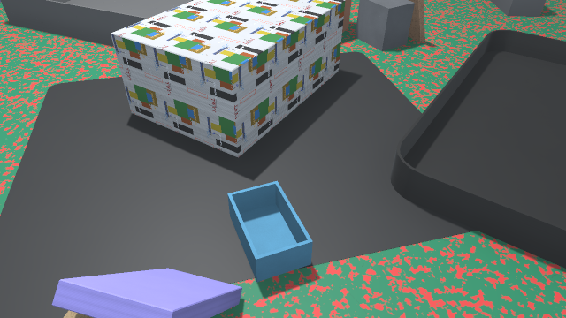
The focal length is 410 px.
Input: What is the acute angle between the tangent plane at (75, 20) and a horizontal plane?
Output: ~90°
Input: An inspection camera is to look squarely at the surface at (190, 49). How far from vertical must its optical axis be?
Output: ~0°
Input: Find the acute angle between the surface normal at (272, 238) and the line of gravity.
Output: ~0°
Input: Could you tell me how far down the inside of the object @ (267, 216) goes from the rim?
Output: ~2.4 centimetres
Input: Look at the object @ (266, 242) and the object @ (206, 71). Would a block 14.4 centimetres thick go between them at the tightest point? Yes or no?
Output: no
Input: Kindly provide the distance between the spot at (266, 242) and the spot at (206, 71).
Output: ~16.5 centimetres
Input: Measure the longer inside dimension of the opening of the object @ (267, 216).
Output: ~6.7 centimetres
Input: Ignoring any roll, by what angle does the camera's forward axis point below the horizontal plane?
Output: ~39°
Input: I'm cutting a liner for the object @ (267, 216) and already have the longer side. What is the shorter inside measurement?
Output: ~3.9 centimetres
